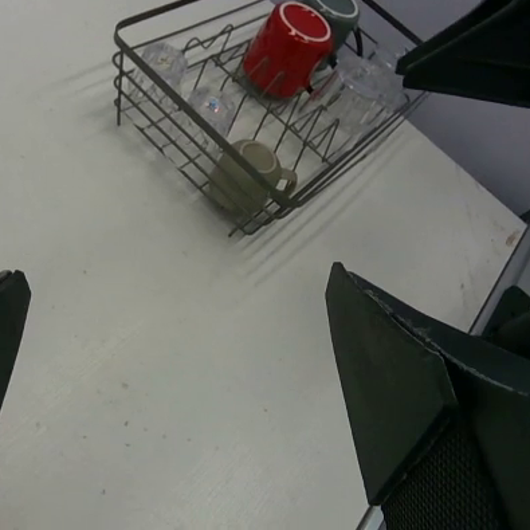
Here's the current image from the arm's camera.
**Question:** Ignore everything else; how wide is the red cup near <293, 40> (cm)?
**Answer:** Best guess: 8.3 centimetres.

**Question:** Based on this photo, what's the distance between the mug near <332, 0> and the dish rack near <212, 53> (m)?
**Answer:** I'd say 0.172 metres.

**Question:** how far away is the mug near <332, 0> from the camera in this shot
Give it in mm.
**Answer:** I'd estimate 690 millimetres.

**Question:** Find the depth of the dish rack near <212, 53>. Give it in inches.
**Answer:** Estimated at 27.7 inches.

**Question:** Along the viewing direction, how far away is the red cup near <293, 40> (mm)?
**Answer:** The camera is 612 millimetres from the red cup near <293, 40>.

